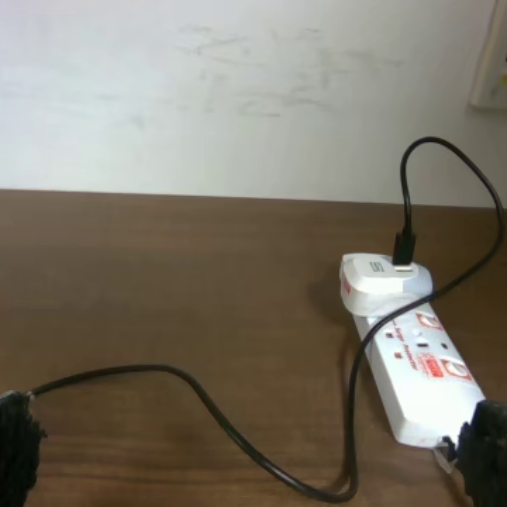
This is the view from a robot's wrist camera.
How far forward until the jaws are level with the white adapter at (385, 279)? around 24.5 cm
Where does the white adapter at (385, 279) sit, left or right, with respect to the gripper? right
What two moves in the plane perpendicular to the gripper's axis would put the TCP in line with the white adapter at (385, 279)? right 10.1 cm / down 9.7 cm
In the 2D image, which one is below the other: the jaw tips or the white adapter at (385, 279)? the jaw tips
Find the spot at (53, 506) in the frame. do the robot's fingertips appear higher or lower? higher
